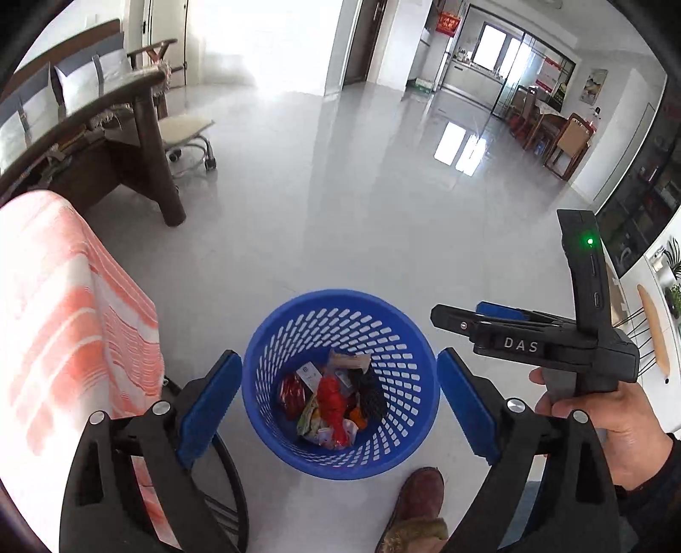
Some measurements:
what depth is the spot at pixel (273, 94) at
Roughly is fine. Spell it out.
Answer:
one hundred sixty-one centimetres
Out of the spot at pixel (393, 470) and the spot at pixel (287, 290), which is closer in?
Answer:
the spot at pixel (393, 470)
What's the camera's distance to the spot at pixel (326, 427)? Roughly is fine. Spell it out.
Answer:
forty-two centimetres
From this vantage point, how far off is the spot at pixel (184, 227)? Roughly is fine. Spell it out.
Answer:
seventy centimetres
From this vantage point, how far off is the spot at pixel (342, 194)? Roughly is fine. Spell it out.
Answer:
ninety-three centimetres
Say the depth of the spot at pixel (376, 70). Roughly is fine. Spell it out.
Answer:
two hundred thirty-three centimetres
